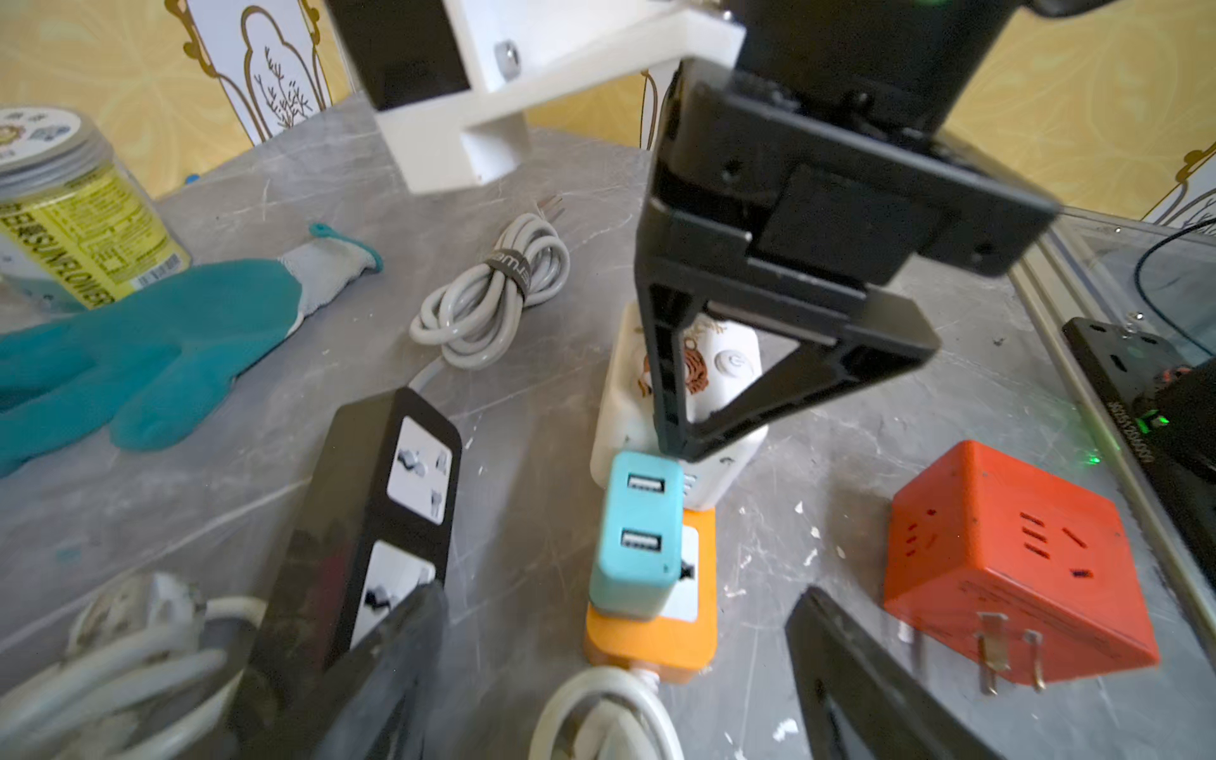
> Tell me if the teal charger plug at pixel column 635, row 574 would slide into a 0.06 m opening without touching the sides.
Yes
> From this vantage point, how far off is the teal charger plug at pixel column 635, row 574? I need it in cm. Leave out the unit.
13
